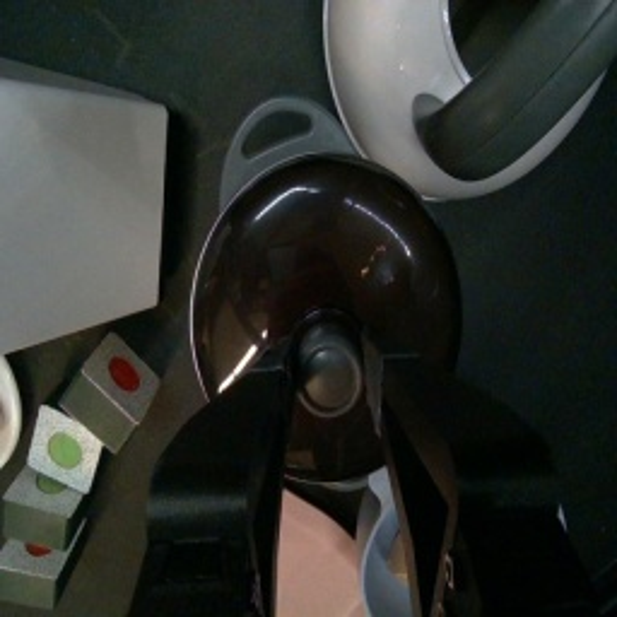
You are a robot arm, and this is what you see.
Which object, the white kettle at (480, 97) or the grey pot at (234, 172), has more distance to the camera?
grey pot
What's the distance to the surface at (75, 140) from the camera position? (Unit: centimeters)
13.9
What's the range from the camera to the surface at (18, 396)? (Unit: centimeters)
22.2
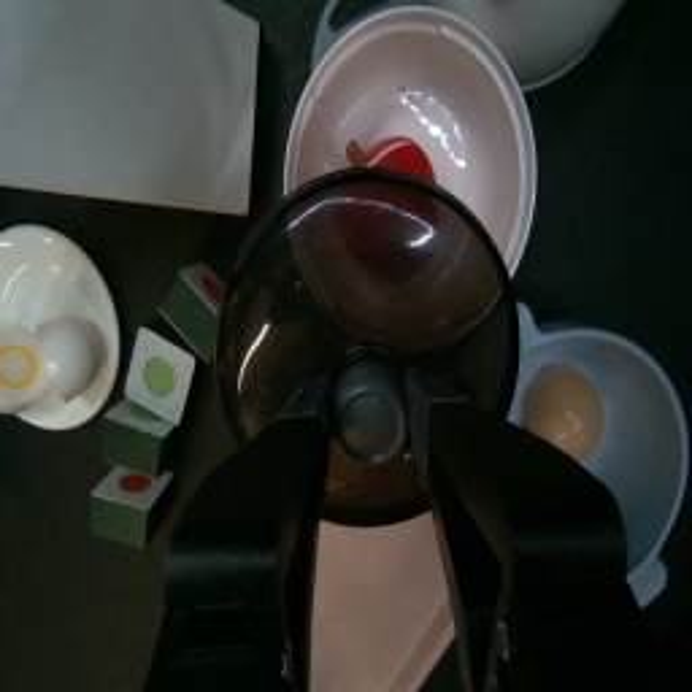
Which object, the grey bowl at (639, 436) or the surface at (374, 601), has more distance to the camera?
surface at (374, 601)
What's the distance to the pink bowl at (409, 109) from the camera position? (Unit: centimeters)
22.9
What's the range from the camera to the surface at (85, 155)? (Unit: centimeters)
16.4
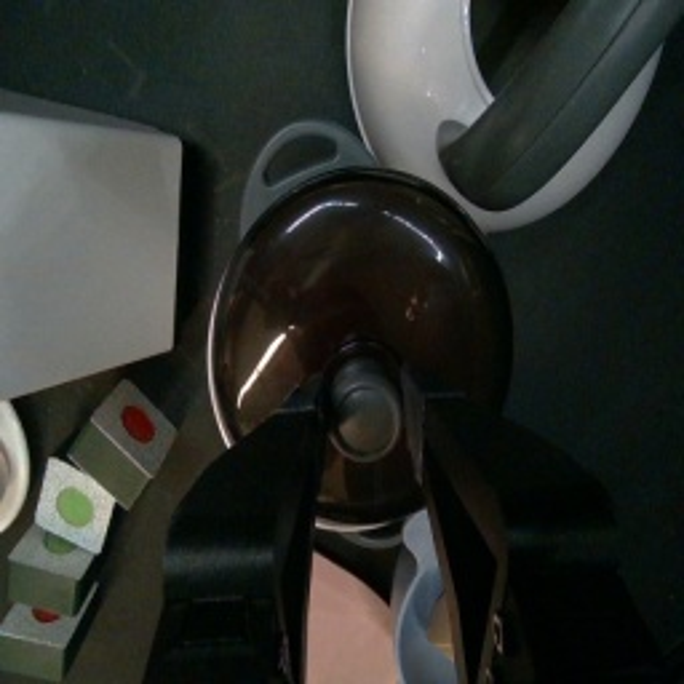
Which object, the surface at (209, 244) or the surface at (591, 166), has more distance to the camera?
surface at (209, 244)
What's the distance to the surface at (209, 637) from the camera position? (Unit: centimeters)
6.6
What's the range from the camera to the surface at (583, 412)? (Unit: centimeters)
24.7
